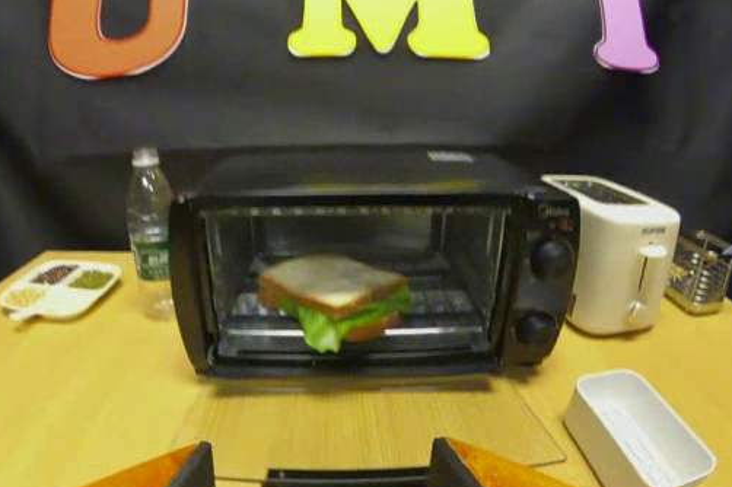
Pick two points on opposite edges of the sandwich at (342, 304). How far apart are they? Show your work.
Physical size ≈ 13.9 cm
Edges: (261, 304), (410, 304)
Size in pixels = 410 − 261 = 149 px
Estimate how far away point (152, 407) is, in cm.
36.2
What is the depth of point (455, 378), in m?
0.40
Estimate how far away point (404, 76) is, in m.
0.69
